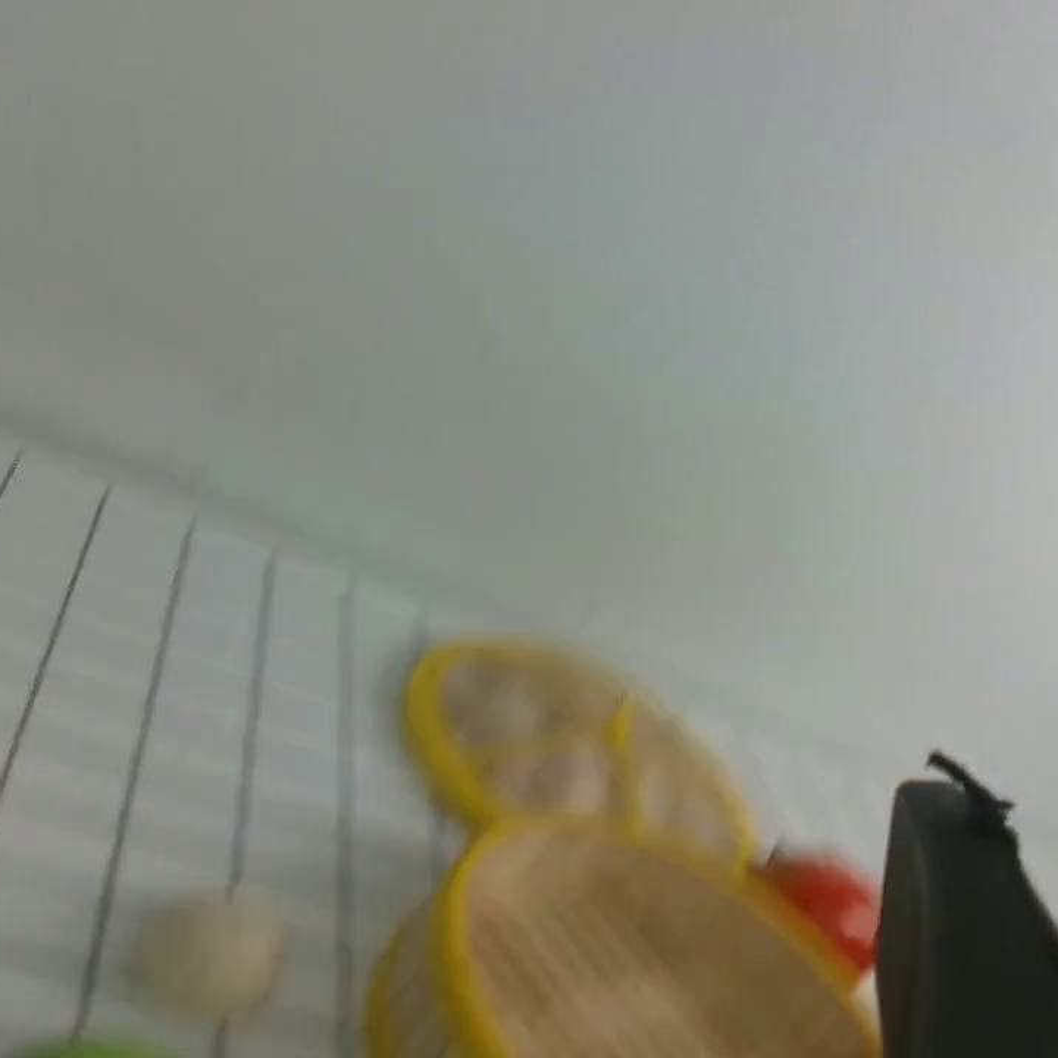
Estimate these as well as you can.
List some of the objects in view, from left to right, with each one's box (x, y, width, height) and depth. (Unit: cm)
1. beige round object: [134, 893, 150, 128]; 49.3 cm
2. round wicker basket: [364, 820, 516, 238]; 59.0 cm
3. yellow-rimmed divided basket: [406, 641, 348, 225]; 72.2 cm
4. red object: [758, 851, 122, 125]; 67.3 cm

